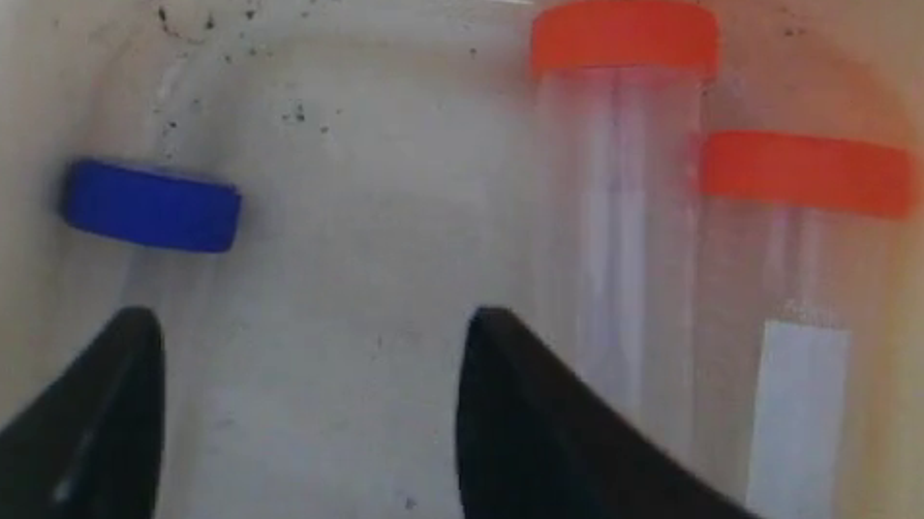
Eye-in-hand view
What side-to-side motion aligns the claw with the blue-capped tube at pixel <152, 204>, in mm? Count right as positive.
-33
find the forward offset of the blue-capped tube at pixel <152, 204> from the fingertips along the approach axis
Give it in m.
0.075
